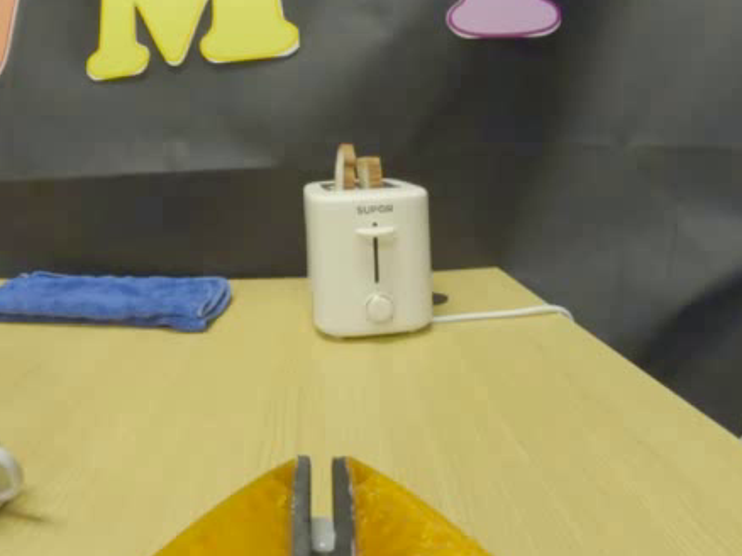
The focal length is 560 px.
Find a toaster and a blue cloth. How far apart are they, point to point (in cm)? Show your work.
Toaster: pixel (368, 256), depth ≈ 56.6 cm
Blue cloth: pixel (97, 299), depth ≈ 68.3 cm
Offset across the image ≈ 34.2 cm
Depth offset = 68.3 − 56.6 = 11.7 cm
Distance = √(offset across the image² + depth offset²) = √(34.2² + 11.7²) = 36.1 cm
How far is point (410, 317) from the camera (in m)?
0.582
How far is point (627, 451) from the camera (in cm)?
29.2
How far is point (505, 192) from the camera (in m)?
0.781
